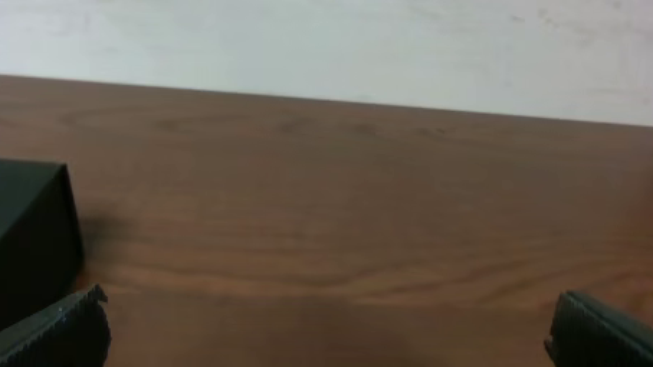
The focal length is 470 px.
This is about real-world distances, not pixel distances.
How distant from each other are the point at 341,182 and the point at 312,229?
0.080 m

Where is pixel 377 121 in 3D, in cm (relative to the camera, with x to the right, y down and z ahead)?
(6.3, -7.7, 57.5)

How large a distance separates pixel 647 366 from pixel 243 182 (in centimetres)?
39.1

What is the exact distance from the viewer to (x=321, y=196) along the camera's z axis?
432 mm

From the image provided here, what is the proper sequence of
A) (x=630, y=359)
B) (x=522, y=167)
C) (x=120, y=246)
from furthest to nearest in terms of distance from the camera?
(x=522, y=167) > (x=120, y=246) > (x=630, y=359)

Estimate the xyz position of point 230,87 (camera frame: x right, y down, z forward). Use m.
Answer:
(-0.122, -0.124, 0.591)

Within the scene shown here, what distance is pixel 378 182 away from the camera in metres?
0.463

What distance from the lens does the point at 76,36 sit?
55.0cm

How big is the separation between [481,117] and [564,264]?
281 millimetres

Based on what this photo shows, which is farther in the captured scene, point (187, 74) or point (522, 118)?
point (522, 118)

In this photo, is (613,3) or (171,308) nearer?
(171,308)

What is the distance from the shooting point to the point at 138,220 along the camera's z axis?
0.377m

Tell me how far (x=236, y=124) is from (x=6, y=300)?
0.322 meters

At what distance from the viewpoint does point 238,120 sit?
1.770 ft

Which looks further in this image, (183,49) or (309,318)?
(183,49)

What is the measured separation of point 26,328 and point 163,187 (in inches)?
14.01

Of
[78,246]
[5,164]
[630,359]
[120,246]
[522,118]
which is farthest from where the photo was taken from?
[522,118]

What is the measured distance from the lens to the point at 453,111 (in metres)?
0.625

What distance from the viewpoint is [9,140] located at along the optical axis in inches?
17.83

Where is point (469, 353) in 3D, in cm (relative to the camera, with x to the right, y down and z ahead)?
(9.2, 10.9, 30.5)

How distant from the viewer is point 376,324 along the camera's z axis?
1.038 ft

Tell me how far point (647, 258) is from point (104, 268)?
1.451ft

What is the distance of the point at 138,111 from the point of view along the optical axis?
53.1cm
